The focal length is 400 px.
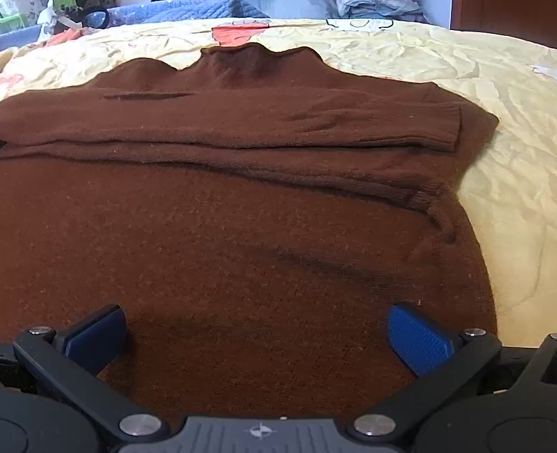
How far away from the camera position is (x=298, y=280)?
157mm

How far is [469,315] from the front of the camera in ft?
0.470

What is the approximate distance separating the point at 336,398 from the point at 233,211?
0.108 meters

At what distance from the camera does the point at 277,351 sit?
0.134 m

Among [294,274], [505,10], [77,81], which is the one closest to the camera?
[294,274]

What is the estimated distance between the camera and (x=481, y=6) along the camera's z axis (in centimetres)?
180.6

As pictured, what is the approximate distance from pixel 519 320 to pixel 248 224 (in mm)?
130

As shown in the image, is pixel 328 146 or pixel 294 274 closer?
pixel 294 274

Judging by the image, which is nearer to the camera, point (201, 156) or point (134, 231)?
point (134, 231)

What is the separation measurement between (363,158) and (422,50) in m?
0.315

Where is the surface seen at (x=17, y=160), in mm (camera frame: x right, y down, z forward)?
(-213, -53, 273)

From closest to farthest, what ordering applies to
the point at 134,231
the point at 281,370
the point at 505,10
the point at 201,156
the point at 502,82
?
the point at 281,370, the point at 134,231, the point at 201,156, the point at 502,82, the point at 505,10

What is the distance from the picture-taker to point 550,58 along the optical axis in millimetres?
443

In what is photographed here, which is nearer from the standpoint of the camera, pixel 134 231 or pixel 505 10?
pixel 134 231

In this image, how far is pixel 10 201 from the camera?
226 mm

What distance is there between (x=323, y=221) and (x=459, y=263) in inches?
2.61

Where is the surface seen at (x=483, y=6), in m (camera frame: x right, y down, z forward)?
(1.191, -1.240, 1.801)

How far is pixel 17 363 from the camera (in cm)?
7.4

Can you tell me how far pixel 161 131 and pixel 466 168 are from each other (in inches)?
7.98

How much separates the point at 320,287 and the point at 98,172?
175 millimetres

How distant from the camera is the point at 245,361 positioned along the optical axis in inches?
5.18

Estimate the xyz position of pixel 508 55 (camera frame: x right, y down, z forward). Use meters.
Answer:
(0.314, -0.226, 0.437)

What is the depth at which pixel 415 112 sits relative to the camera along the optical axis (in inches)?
10.34
